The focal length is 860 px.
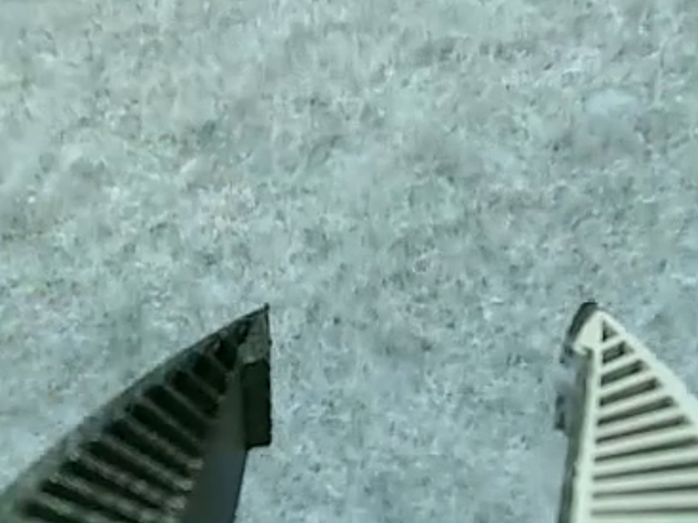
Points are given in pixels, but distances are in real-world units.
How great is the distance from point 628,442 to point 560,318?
6.2 cm

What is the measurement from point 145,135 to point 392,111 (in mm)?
50

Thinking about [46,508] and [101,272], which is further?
[101,272]

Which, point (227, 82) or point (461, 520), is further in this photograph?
point (227, 82)

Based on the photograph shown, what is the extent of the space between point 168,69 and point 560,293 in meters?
0.09

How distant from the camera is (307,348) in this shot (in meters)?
0.16

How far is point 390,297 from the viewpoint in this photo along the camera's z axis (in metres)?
0.16

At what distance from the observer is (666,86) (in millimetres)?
172

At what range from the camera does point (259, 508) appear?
152mm

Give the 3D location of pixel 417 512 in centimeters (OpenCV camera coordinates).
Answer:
(1.2, 4.3, 15.2)

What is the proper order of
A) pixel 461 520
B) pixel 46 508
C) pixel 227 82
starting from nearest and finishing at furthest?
pixel 46 508, pixel 461 520, pixel 227 82

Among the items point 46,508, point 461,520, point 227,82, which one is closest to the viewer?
point 46,508

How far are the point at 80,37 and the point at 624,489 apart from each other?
140mm

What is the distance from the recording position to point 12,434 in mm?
156

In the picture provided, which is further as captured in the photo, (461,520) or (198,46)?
(198,46)

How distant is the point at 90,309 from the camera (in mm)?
162

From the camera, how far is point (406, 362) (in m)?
0.16

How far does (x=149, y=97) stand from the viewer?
17.3 centimetres

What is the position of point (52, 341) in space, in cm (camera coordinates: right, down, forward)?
(-5.5, 1.5, 16.0)

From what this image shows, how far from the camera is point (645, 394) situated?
0.11 metres

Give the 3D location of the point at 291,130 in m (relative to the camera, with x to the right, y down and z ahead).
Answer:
(-0.011, -0.026, 0.171)

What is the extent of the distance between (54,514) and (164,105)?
0.10 metres

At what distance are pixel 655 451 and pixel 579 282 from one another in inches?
2.64
